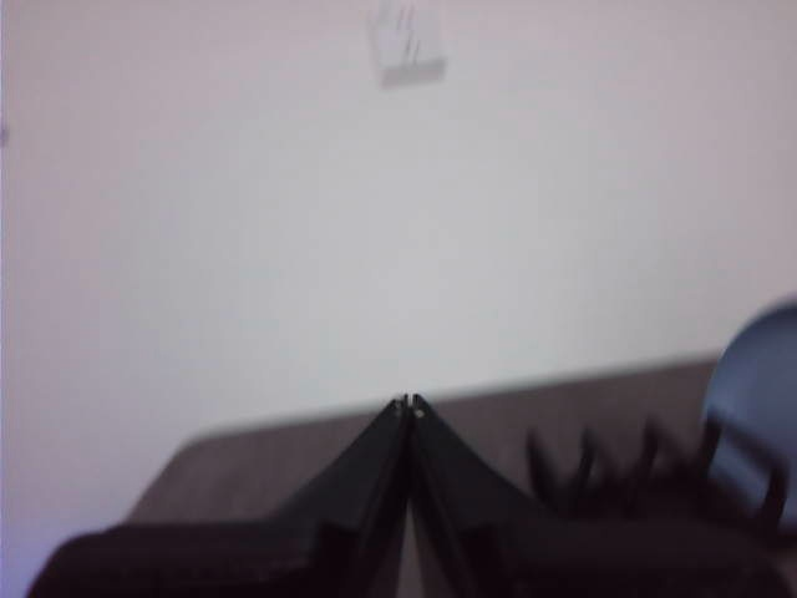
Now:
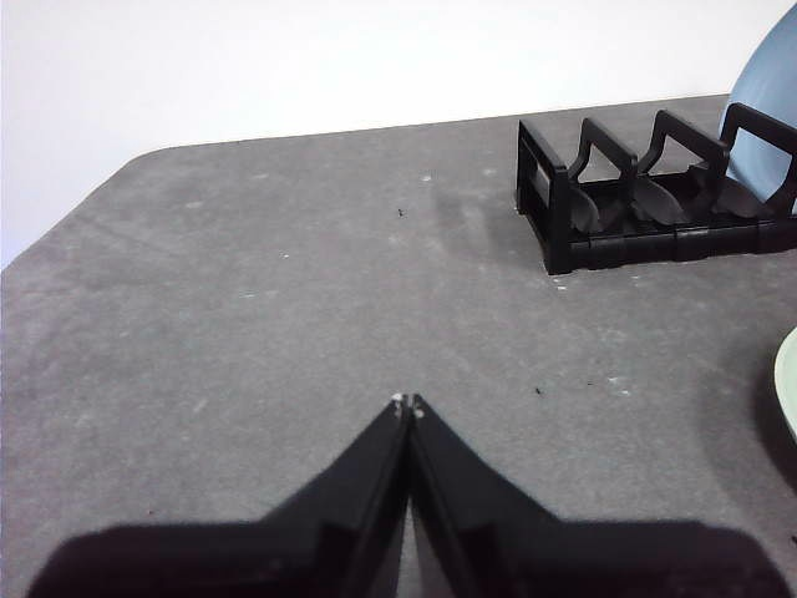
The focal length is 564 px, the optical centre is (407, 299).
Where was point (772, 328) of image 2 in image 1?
out of view
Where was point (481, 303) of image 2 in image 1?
out of view
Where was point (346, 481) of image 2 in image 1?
on the gripper
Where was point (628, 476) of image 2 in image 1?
out of view
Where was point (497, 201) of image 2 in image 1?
hidden
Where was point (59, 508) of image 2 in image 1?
out of view
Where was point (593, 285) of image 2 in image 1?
out of view
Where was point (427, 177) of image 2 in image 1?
hidden
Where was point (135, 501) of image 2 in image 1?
out of view
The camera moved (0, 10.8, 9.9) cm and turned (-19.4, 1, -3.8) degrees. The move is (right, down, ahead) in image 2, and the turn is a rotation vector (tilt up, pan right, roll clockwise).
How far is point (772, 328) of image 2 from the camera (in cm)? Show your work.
Match in image 1: out of view, so can't triangulate
Depth ≈ 33.1 cm
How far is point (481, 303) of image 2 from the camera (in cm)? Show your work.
Match in image 1: out of view, so can't triangulate
Depth ≈ 38.0 cm
